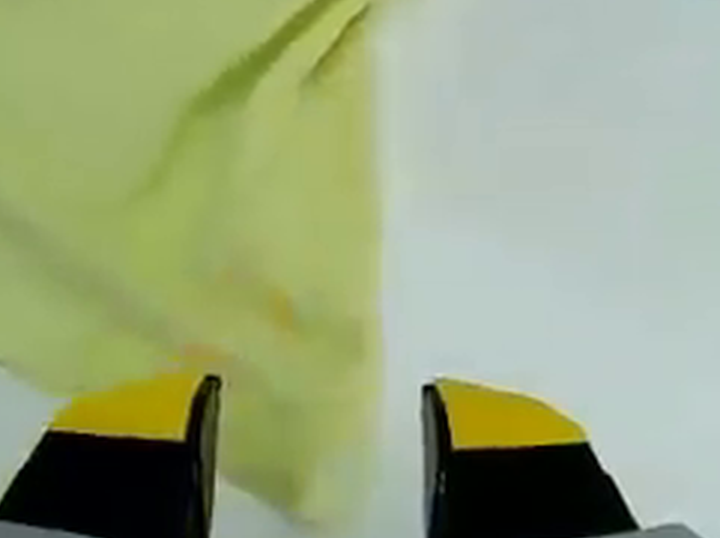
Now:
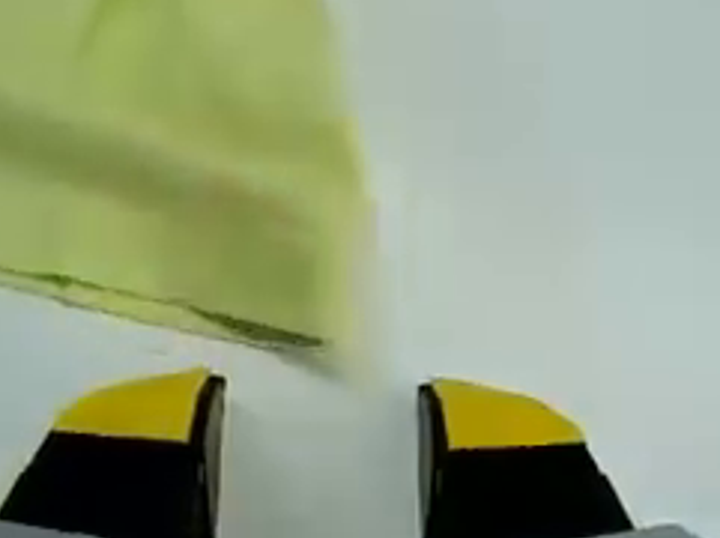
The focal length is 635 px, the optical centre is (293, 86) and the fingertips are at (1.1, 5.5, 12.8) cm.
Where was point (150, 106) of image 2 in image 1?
[198, 266]
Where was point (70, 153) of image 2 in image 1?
[119, 295]
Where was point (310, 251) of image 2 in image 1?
[322, 436]
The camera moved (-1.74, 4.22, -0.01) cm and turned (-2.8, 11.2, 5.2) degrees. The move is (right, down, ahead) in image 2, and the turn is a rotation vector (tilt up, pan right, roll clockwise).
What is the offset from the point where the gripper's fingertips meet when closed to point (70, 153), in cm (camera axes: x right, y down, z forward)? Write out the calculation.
Match in image 1: (119, 295)
Lens distortion: too large to triangulate
Depth: about 16.5 cm
Right of the camera: about -6.1 cm
Down from the camera: about 1.8 cm
From the fingertips = (right, down, depth) - fingertips = (-6.1, 1.8, 16.5) - (1.1, 5.5, 12.8) = (-7.2, -3.7, 3.7) cm
Between the fingers? no
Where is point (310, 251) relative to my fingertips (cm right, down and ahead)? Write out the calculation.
Match in image 1: (322, 436)
Lens distortion: too large to triangulate
Depth: about 14.3 cm
Right of the camera = (x - centre x) * depth / focal length = (310 - 293) * 14.3 / 635 = 0.4 cm
Down from the camera = (y - centre y) * depth / focal length = (251 - 86) * 14.3 / 635 = 3.7 cm
From the fingertips = (right, down, depth) - fingertips = (0.4, 3.7, 14.3) - (1.1, 5.5, 12.8) = (-0.7, -1.8, 1.5) cm
Between the fingers? no
